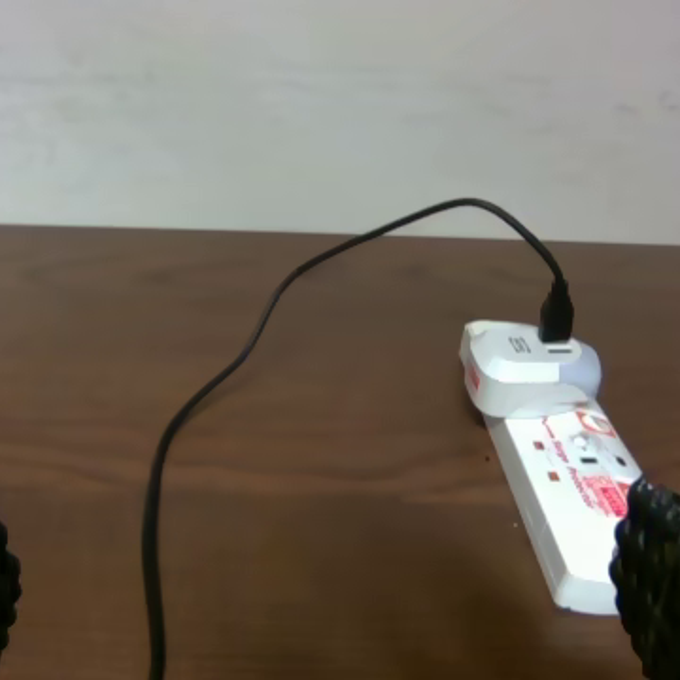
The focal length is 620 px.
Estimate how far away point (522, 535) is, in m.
0.303
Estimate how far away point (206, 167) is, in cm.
58.6
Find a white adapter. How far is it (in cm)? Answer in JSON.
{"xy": [571, 471], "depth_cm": 30.5}
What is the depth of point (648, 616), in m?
0.082
